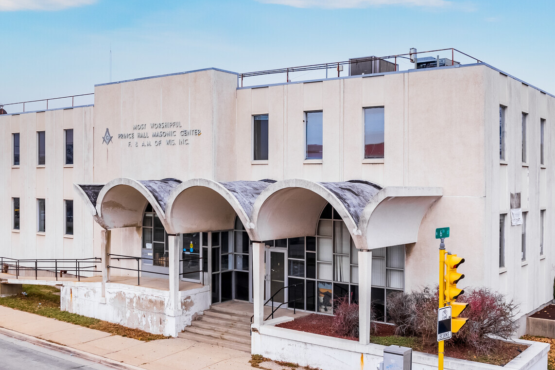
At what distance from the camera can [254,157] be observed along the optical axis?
67.4 ft

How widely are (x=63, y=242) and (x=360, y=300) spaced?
16677 mm

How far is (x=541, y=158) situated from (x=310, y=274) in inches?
356

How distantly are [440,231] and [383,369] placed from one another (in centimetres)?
289

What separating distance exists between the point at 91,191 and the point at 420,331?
12.0m

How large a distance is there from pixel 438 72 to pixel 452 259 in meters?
7.36

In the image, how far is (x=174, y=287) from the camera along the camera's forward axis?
729 inches

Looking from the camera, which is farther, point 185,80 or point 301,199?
point 185,80

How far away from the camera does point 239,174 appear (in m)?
20.9

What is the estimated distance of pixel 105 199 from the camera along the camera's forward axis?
66.7 feet

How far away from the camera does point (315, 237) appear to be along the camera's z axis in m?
18.9

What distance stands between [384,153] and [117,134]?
36.7ft

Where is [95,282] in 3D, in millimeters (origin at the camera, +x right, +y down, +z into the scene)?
(-6560, 3510, 21802)

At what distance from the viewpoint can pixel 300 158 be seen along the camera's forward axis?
19.2 m

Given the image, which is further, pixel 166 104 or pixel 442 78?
pixel 166 104

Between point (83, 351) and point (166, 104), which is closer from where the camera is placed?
point (83, 351)

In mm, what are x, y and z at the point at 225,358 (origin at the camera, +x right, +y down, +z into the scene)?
(-1399, 4674, 16419)

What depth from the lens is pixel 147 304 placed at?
19.3 metres

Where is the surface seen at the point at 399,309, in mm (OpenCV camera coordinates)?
(3305, 3364, 16433)

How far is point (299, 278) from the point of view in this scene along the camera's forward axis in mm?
19189

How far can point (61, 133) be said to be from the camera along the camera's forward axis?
27.0 m
